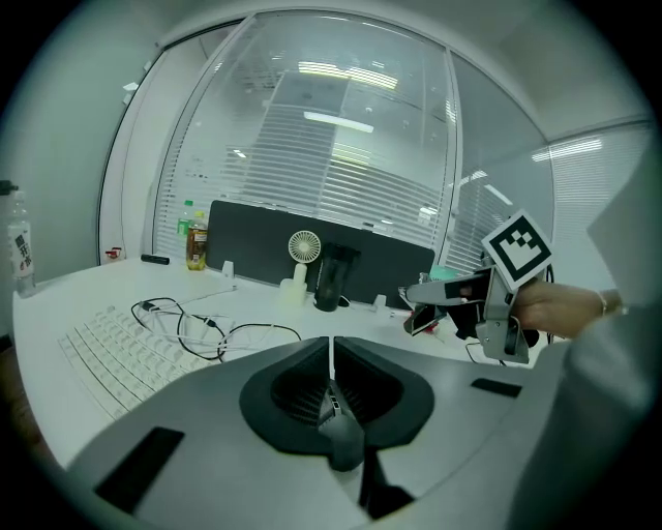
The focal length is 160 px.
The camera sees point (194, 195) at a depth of 20 inches.
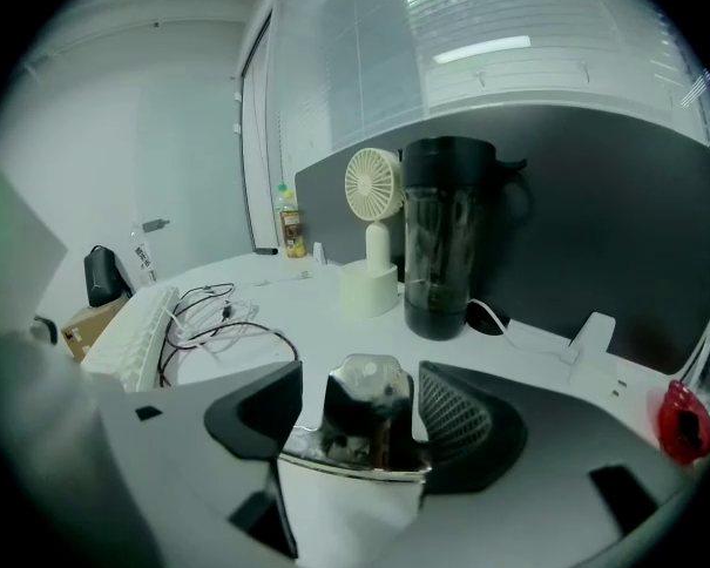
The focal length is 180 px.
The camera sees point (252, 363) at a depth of 7 inches.
